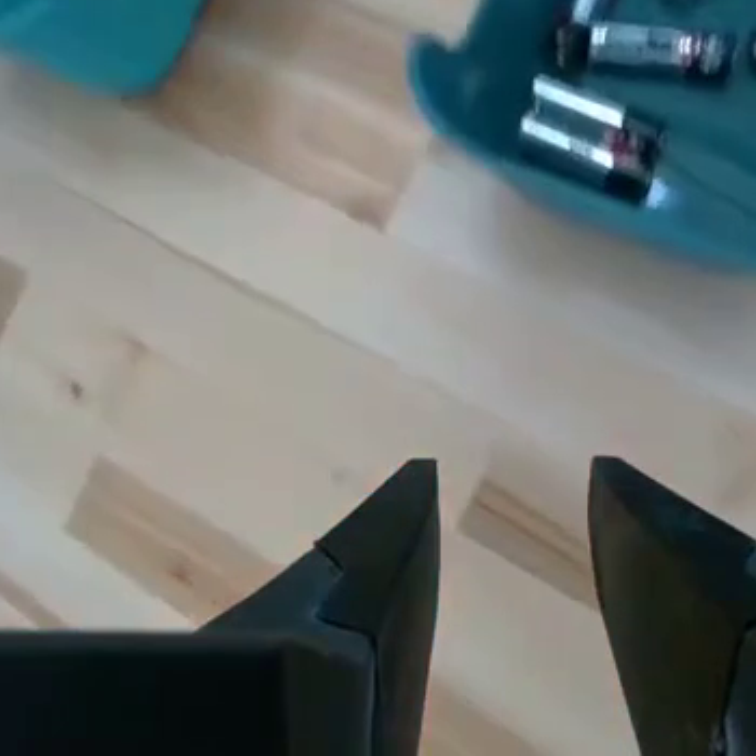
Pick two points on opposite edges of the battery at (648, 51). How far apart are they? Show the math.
Actual size ≈ 6.0 cm
Edges: (557, 45), (732, 58)
Apparent size = √((732 - 557)² + (58 - 45)²) = 175 px
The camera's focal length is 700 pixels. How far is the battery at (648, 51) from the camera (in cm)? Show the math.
Depth = focal length · actual size / apparent size = 700 · 6.0 / 175 = 24.0 cm
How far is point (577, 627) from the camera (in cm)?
25.1
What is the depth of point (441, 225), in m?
0.272
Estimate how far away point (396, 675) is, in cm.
7.7
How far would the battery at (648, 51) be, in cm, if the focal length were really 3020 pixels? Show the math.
Depth = focal length · actual size / apparent size = 3020 · 6.0 / 175 = 103.5 cm
